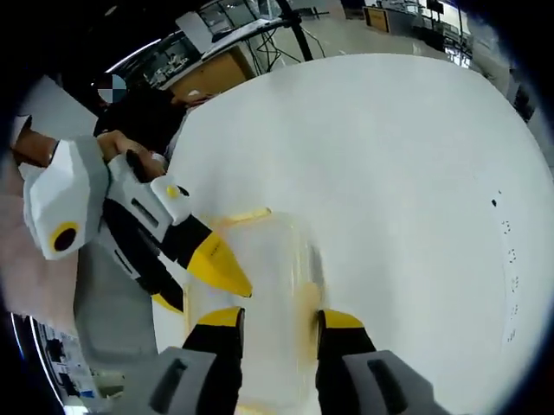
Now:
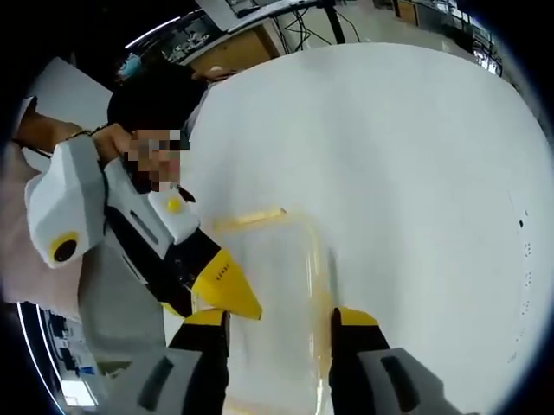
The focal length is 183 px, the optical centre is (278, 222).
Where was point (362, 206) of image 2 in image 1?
[329, 206]
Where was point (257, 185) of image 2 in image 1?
[235, 198]
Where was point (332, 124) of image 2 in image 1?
[300, 136]
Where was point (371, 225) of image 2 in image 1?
[340, 222]
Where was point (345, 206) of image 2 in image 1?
[314, 208]
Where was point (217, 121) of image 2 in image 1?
[198, 143]
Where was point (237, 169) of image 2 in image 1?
[217, 185]
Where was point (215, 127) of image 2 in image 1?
[196, 148]
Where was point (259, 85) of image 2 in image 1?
[234, 105]
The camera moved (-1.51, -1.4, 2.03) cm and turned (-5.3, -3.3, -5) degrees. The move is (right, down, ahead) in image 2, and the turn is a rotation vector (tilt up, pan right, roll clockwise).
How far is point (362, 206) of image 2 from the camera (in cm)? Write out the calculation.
Match in image 1: (329, 206)
Lens distortion: too large to triangulate
Estimated depth ≈ 17.7 cm
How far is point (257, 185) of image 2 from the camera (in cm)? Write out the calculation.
Match in image 1: (235, 198)
Lens distortion: small
Corrected for the turn = (235, 198) rotated by (5.3, 3.3, 5) degrees = (248, 178)
Shift in x = 248 - 257 = -9 px, too small to triangulate
Estimated depth ≈ 23.3 cm
